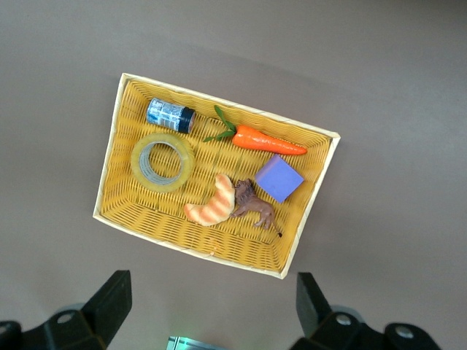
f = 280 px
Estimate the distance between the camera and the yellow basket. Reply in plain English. The yellow basket sits about 537 mm away.
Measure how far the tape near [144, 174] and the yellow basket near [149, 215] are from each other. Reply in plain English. About 78 mm apart.
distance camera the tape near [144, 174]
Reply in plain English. The tape near [144, 174] sits about 529 mm away.
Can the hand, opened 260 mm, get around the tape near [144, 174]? yes
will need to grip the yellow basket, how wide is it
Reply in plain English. Around 378 mm across.
